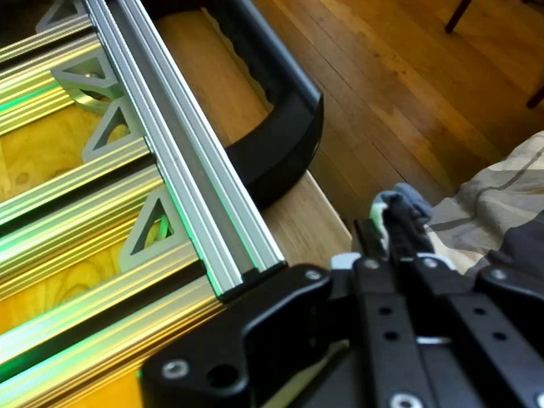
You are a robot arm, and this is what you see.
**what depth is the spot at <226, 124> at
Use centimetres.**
29.6

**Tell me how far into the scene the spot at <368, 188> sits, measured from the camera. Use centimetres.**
106.1

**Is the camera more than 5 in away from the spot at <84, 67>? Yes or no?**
Yes.

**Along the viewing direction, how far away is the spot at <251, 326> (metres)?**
0.098

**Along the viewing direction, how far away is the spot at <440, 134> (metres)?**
1.101

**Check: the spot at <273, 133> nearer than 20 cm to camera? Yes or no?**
No.

